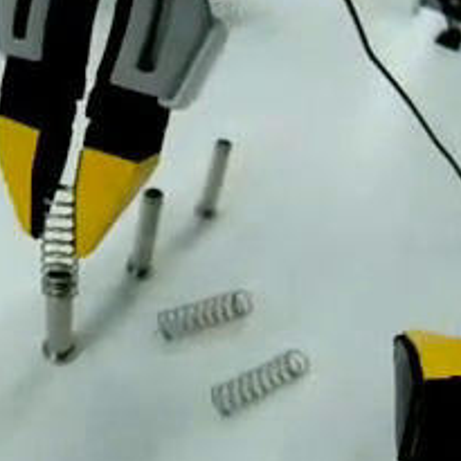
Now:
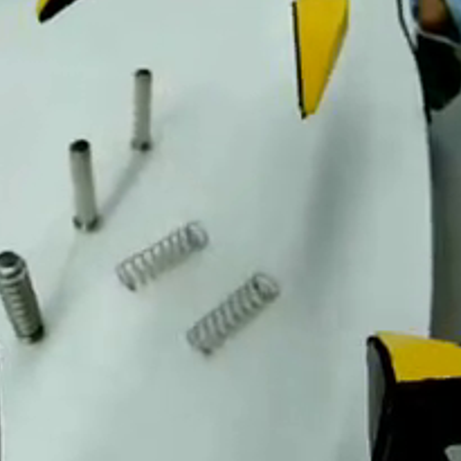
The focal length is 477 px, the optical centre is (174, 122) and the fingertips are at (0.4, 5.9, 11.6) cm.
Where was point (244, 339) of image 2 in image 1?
[267, 409]
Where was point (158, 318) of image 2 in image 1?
[188, 371]
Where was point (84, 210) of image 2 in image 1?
[139, 256]
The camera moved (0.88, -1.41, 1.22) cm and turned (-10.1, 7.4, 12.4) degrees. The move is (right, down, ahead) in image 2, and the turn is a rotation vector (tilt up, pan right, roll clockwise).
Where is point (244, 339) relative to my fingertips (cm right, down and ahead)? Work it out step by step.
Match in image 1: (267, 409)
Lens distortion: too large to triangulate
Depth ≈ 22.0 cm
Right of the camera ≈ 3.5 cm
Down from the camera ≈ 10.8 cm
Offset = (right, down, depth) - fingertips = (3.5, 10.8, 22.0) - (0.4, 5.9, 11.6) = (3.1, 4.9, 10.4) cm
Would closing now pinch that exact spot? no
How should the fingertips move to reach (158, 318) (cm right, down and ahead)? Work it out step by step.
Match in image 1: (188, 371)
Lens distortion: too large to triangulate
Depth ≈ 22.8 cm
Right of the camera ≈ -0.8 cm
Down from the camera ≈ 9.9 cm
Offset = (right, down, depth) - fingertips = (-0.8, 9.9, 22.8) - (0.4, 5.9, 11.6) = (-1.2, 4.0, 11.2) cm
Would closing now pinch that exact spot? no
